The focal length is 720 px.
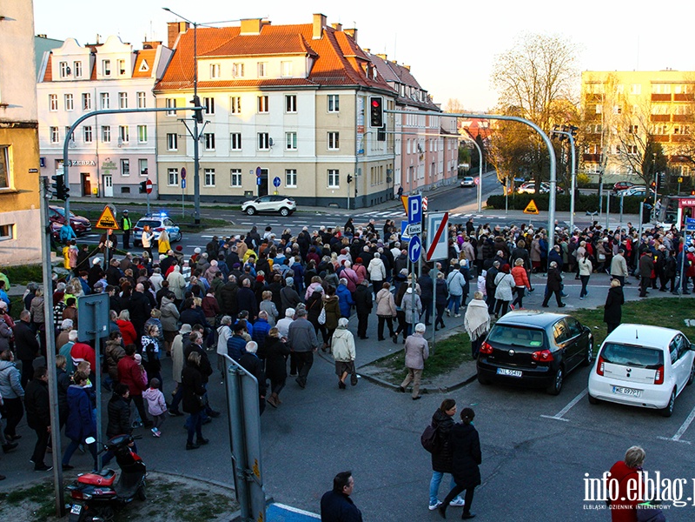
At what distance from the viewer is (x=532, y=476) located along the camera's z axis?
9750 millimetres

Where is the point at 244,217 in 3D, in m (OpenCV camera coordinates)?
(-7.06, -2.95, 49.31)

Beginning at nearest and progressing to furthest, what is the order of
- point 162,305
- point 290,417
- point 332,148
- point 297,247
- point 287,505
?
point 287,505 < point 290,417 < point 162,305 < point 297,247 < point 332,148

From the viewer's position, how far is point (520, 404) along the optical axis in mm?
12859

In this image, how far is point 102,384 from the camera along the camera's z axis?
1275cm

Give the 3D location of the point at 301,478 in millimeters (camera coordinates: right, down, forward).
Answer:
(-613, 2906, 9660)

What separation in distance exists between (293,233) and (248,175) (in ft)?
62.3

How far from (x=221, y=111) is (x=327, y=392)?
46.9 metres

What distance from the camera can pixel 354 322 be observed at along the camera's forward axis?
64.1 ft

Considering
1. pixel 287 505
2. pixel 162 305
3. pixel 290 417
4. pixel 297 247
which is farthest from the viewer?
pixel 297 247

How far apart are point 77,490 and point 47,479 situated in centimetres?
183

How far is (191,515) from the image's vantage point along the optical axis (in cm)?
842

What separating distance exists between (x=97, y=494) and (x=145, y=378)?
3.37m

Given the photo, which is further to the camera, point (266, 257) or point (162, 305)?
point (266, 257)

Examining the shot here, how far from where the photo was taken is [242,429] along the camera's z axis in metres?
5.23

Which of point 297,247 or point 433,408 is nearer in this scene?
point 433,408

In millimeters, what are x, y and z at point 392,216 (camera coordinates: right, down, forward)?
(3180, -3188, 51467)

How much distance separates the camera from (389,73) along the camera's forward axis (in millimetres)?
70119

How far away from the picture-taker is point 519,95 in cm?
5961

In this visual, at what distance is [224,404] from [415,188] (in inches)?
2508

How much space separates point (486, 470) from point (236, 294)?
26.3 feet

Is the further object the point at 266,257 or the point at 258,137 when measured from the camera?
the point at 258,137

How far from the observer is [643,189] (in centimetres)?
6882
